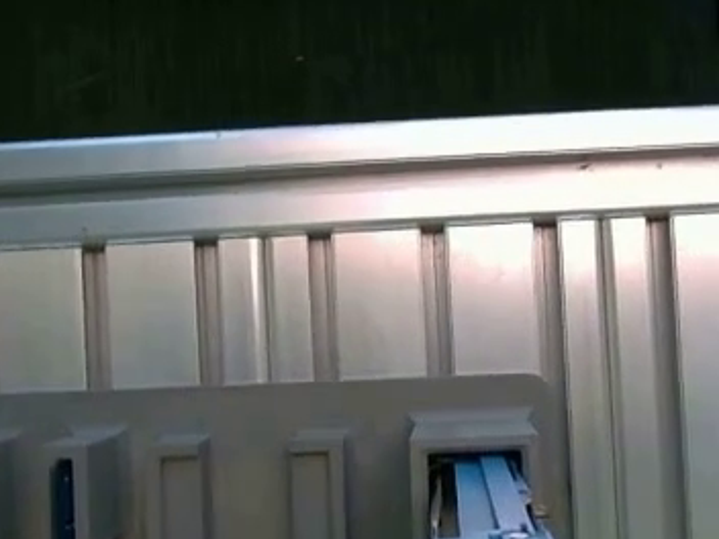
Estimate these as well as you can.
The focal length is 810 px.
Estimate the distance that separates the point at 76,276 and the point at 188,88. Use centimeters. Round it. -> 90
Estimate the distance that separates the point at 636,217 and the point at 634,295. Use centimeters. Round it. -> 3
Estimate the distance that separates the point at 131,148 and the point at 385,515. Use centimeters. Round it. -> 15
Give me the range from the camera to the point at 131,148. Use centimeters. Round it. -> 30
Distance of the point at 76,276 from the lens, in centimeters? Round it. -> 30
